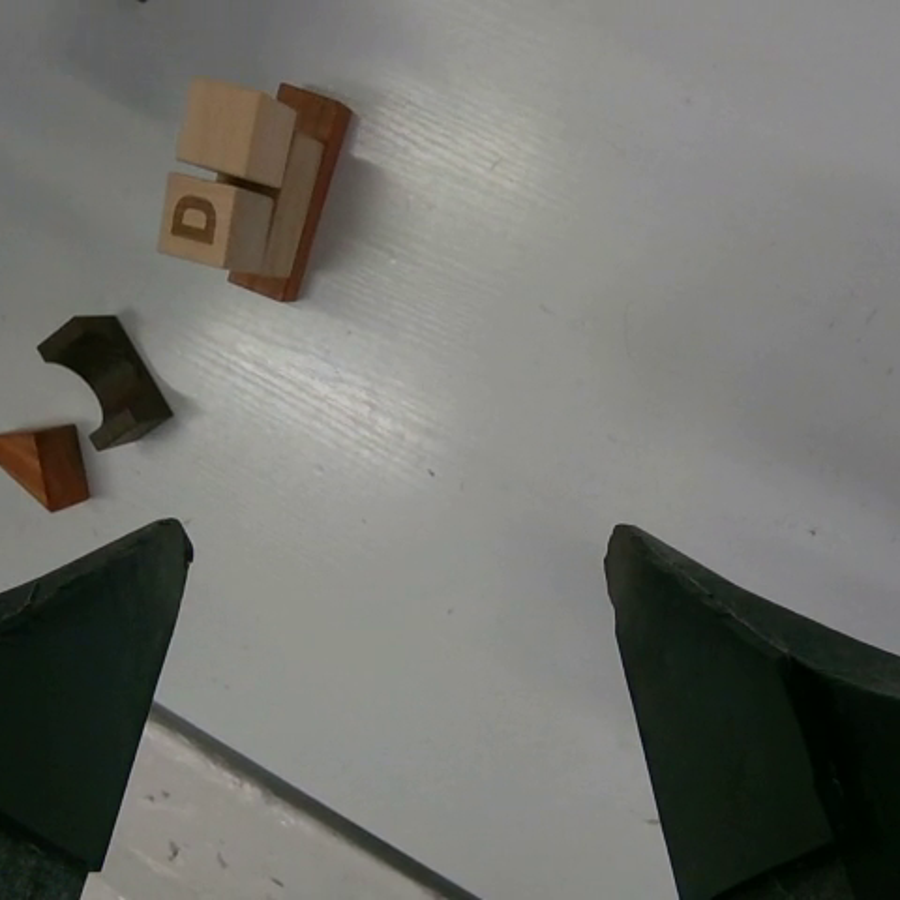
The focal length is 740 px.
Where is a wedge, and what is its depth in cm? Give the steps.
Position in the image: (38, 462)
Endpoints: (25, 430), (39, 503)
Apparent size = √((39 - 25)² + (503 - 430)²) = 74 px
True size ≈ 3.8 cm
Distance from the camera = focal length · true size / apparent size = 740 · 3.8 / 74 = 38.0 cm
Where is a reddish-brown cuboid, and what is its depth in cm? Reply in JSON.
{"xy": [291, 188], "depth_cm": 30.2}
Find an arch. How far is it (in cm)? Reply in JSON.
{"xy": [105, 375], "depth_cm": 36.8}
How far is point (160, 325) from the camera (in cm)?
37.0
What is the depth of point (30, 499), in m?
0.41
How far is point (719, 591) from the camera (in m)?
0.11
